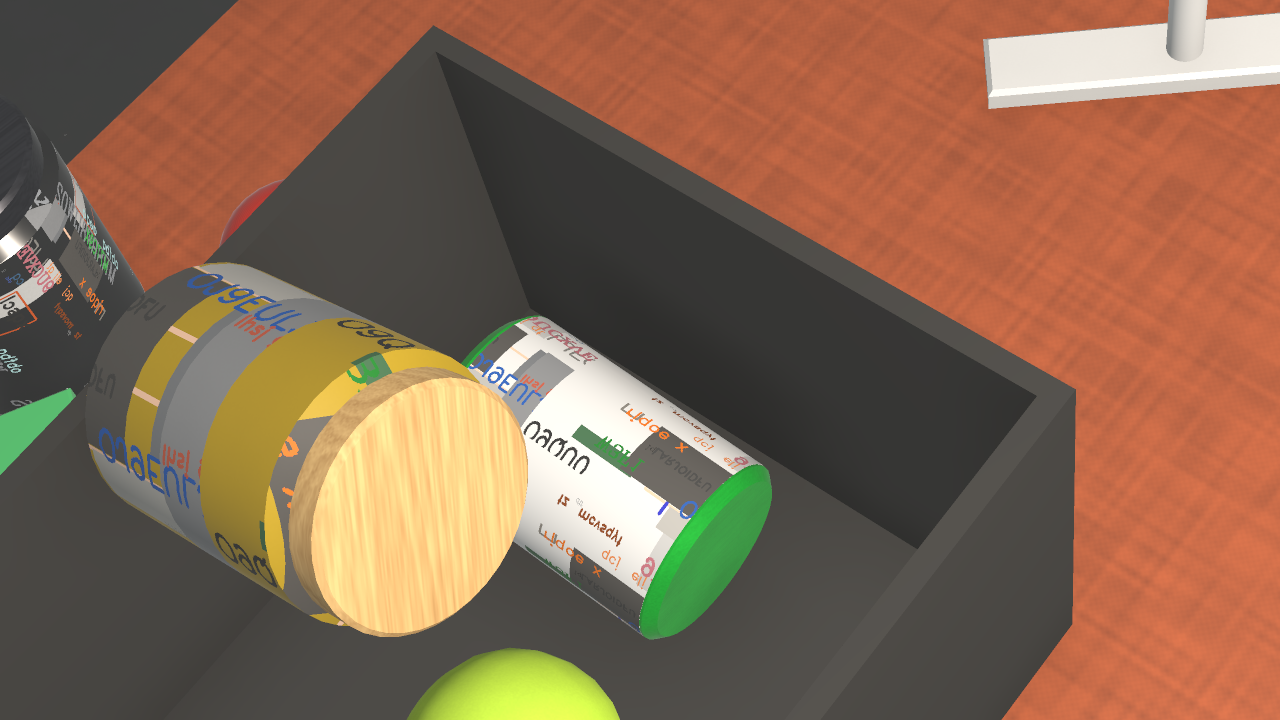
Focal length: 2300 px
the camera and the spot at pixel column 463, row 104 less than 75 in apart? True or false?
Answer:
True.
Compare the can at column 621, row 480 with the jar at column 308, row 448: which one is closer to the camera?
Answer:
The jar.
Camera distance of the spot at pixel column 933, row 141?
Answer:
Around 37.1 in.
Does the spot at pixel column 486, row 230 sit beyond the 15 in mark from the camera? True or false?
Answer:
True.
